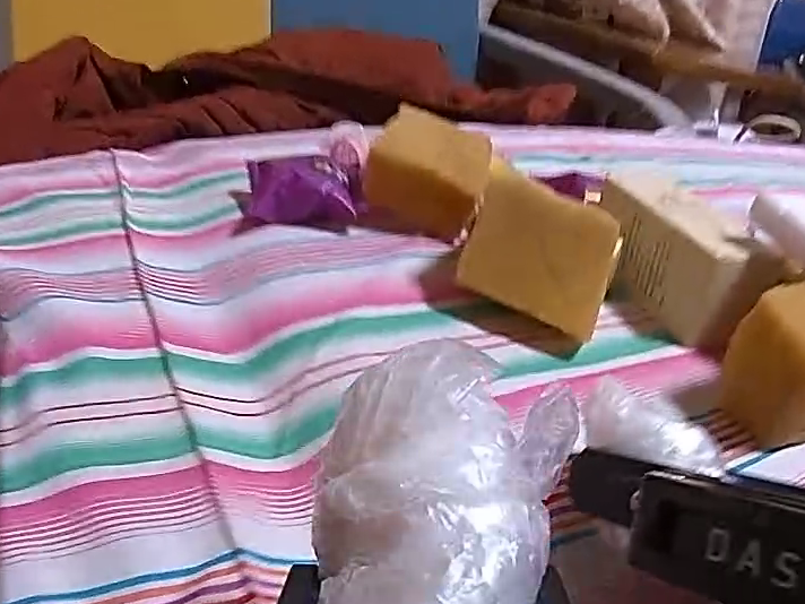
Query: Which half of a non-mirrored copy of this photo contains the orange-tan sponge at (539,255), left or right? Answer in JSON.
Result: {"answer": "right"}
Query: Which side of the purple wrapper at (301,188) needs a block so the orange-tan sponge can't slide sideways into it, right or left, from the camera's view? Answer in JSON.
Result: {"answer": "right"}
